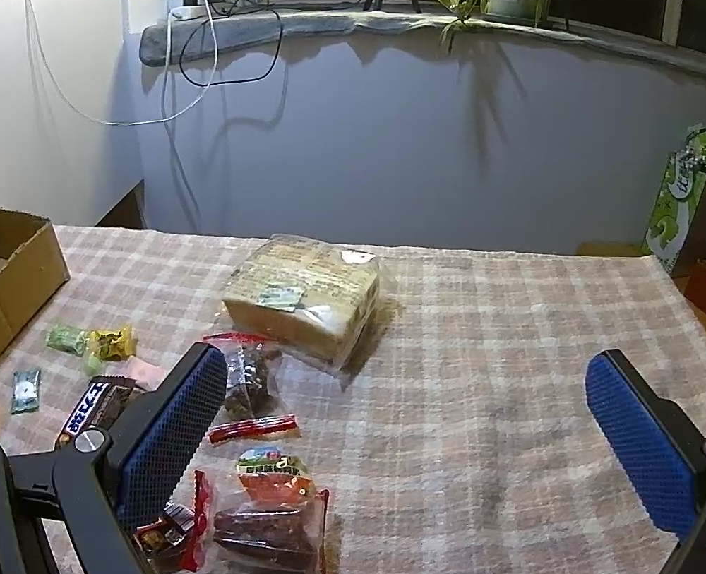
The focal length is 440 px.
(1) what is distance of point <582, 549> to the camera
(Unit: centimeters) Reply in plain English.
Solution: Measured from the camera, point <582, 549> is 18.0 centimeters away.
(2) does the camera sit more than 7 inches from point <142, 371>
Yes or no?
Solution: Yes.
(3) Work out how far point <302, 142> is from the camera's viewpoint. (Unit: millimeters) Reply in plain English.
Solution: Point <302, 142> sits 785 millimeters from the camera.
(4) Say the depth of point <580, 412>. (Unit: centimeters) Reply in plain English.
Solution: From the viewpoint of this photo, point <580, 412> is 25.8 centimeters away.
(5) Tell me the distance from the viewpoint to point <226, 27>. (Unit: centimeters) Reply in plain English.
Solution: Point <226, 27> appears at a camera distance of 65.5 centimeters.
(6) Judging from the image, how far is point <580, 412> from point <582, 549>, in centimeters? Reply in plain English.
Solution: A string stretched from point <580, 412> to point <582, 549> would measure 10.3 centimeters.
